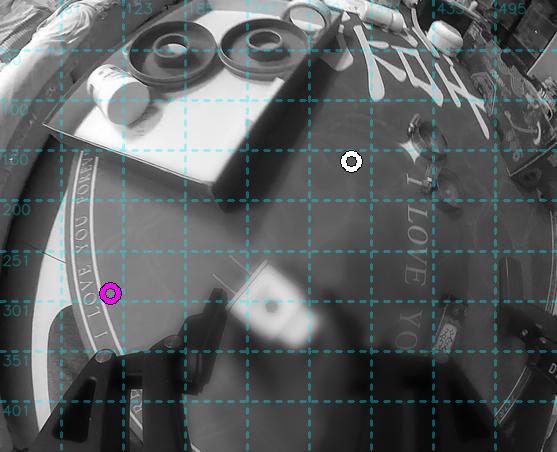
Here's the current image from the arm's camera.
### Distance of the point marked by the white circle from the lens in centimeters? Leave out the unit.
16.2

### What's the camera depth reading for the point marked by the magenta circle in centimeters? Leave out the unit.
12.4

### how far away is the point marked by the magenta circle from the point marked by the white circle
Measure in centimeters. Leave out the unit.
18.7

